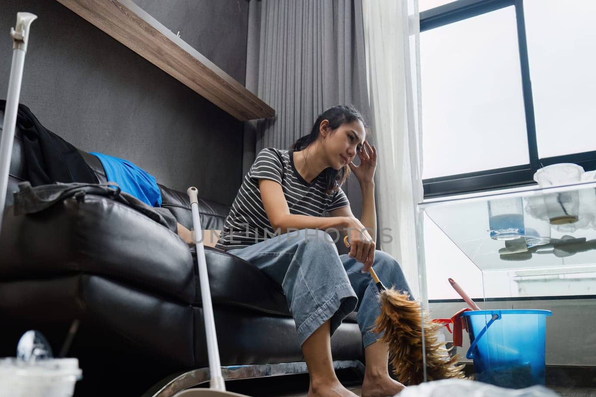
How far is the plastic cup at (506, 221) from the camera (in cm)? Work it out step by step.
Opposite edges: (506, 198), (506, 239)
True size: about 8.5 cm
Apparent size = 239 - 198 = 41 px
Focal length: about 480 px
Distance from the camera = focal length * true size / apparent size = 480 * 8.5 / 41 = 99.5 cm
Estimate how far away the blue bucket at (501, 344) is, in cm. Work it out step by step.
Opposite edges: (462, 315), (551, 315)
True size: about 19.8 cm
Apparent size = 551 - 462 = 89 px
Distance from the camera = focal length * true size / apparent size = 480 * 19.8 / 89 = 106.8 cm
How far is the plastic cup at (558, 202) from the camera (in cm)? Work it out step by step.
Opposite edges: (558, 163), (558, 225)
True size: about 12.2 cm
Apparent size = 225 - 163 = 62 px
Distance from the camera = focal length * true size / apparent size = 480 * 12.2 / 62 = 94.5 cm
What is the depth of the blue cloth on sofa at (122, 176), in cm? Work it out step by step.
Opposite edges: (91, 153), (161, 196)
True size: about 32.2 cm
Apparent size = sqrt((161 - 91)^2 + (196 - 153)^2) = 82 px
Distance from the camera = focal length * true size / apparent size = 480 * 32.2 / 82 = 188.5 cm
